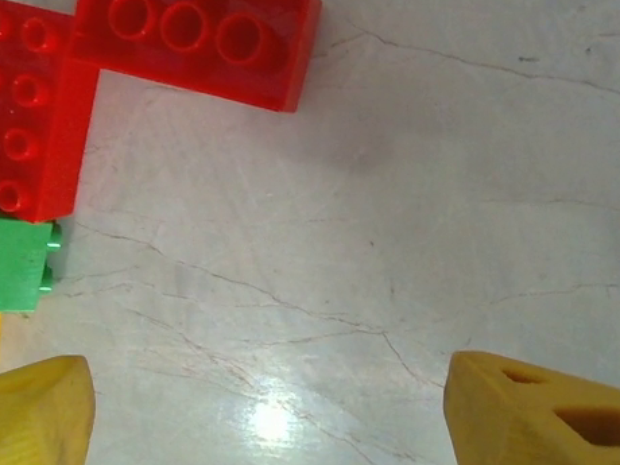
If the gripper needs to reach the studded red block at (24, 127), does it go left or right from the camera's viewpoint?

left

Swiping the studded red block at (24, 127) away from the gripper: left or right, from the camera's view?

left

If the photo is cropped starting at the upper edge, would the red lego at (219, 33) be removed before the studded red block at (24, 127)?

yes

